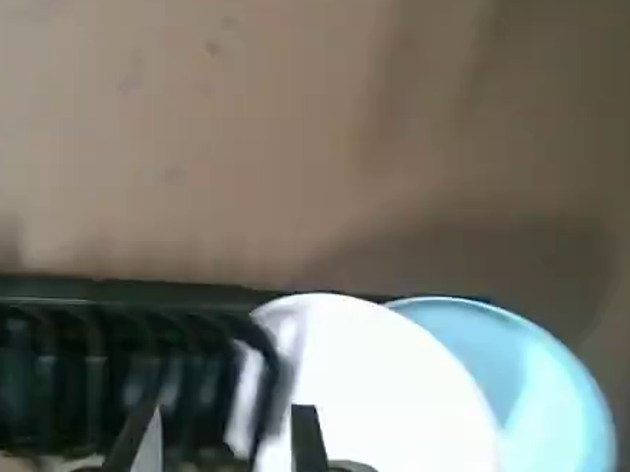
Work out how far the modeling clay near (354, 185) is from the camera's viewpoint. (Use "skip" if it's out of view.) skip
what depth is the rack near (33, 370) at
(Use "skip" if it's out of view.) 30.0 centimetres
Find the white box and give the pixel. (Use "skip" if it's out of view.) skip
